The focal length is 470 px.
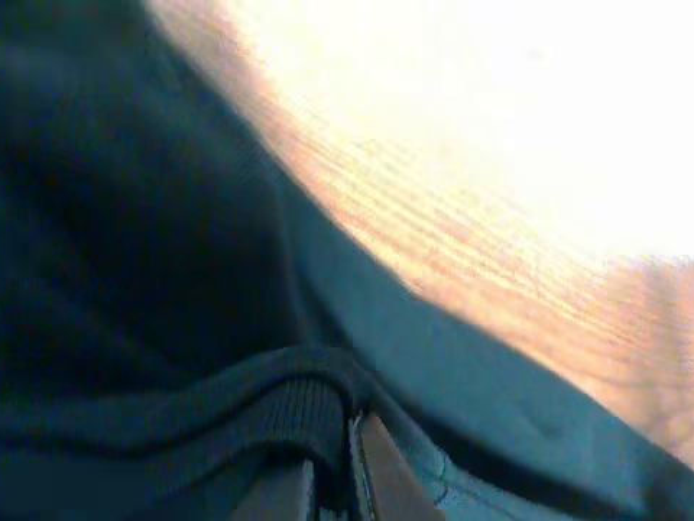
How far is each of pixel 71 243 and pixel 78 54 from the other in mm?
52

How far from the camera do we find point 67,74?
11.9 centimetres

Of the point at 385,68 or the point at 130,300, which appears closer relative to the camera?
the point at 130,300

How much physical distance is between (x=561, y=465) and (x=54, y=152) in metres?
0.284

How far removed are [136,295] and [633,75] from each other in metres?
0.504

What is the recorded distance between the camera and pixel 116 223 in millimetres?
122

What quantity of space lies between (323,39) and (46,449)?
17.7cm

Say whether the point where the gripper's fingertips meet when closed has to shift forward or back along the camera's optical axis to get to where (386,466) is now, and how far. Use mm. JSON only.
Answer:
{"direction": "back", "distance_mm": 27}

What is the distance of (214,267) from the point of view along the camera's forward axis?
13.8 centimetres

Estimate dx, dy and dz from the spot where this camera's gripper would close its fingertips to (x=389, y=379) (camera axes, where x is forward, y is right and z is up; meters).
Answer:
(0.090, 0.020, -0.013)

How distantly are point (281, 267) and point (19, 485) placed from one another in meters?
0.088

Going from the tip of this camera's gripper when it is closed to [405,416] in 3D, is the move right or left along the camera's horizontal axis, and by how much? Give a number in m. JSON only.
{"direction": "right", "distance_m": 0.027}

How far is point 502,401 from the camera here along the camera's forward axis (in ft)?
0.773

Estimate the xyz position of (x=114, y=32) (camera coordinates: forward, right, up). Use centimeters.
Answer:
(13.4, -6.8, 6.6)

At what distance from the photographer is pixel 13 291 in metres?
0.111

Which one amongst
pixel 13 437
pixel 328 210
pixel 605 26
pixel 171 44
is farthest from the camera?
pixel 605 26

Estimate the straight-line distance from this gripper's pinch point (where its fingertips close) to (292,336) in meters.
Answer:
0.062

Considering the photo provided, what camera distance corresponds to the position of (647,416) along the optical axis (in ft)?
1.220

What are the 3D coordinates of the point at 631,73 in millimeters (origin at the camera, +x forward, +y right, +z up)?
(452, 270, 178)

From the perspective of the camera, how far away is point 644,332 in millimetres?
392

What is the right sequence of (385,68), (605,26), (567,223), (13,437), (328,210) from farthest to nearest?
(605,26), (567,223), (385,68), (328,210), (13,437)

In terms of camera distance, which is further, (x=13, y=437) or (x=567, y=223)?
(x=567, y=223)

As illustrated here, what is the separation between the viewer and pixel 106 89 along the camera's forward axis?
0.407 ft

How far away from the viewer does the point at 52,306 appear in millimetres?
116

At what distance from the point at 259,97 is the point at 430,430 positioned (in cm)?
15.0

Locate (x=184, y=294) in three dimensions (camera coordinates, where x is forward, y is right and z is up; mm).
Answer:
(134, -47, -10)

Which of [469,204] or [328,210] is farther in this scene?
[469,204]
